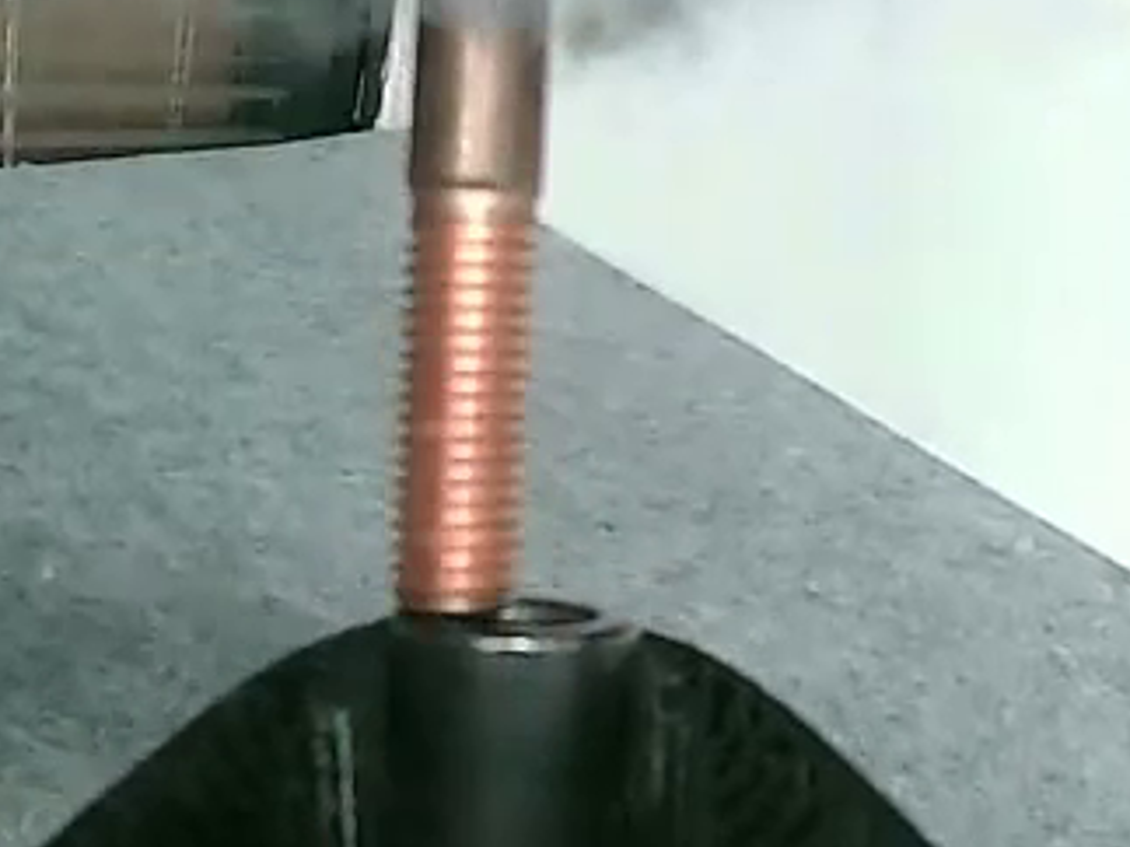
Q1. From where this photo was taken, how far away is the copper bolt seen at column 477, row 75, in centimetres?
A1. 12.6 cm.

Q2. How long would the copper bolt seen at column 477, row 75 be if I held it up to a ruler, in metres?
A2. 0.046 m.

